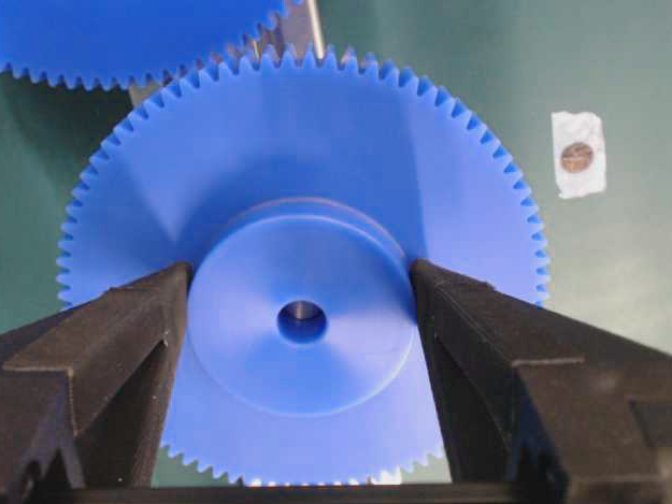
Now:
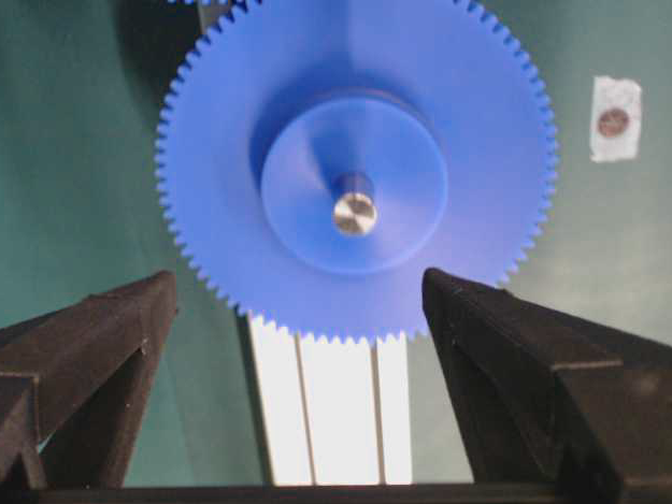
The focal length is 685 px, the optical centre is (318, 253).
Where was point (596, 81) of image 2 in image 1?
[552, 117]
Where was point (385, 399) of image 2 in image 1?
hidden
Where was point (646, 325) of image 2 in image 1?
hidden
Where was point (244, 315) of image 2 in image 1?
hidden
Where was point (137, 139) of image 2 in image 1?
hidden
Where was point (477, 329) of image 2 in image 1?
on the gripper
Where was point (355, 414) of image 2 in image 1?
hidden
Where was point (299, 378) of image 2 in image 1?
hidden
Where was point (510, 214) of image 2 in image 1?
hidden
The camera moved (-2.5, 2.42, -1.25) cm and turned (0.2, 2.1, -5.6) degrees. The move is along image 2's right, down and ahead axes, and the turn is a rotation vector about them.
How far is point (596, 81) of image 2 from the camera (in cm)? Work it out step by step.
Match in image 1: (552, 117)
Lens distortion: small
Without the rotation = (552, 117) rotated by (-0.2, -2.1, 5.6) degrees = (536, 143)
Parallax in y = 143 − 81 = 62 px
Pixels from centre = 143 − 253 = -110 px
Depth = (focal length × move down − pixels from centre × move ahead) / parallax = (685 × 2.42 − (-110) × (-1.25)) / 62 = (1657.7 − 137.5) / 62 = 1520.2 / 62 = 24.5 cm
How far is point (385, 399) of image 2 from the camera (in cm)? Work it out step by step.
Match in image 1: hidden, so can't triangulate
Depth ≈ 28.2 cm
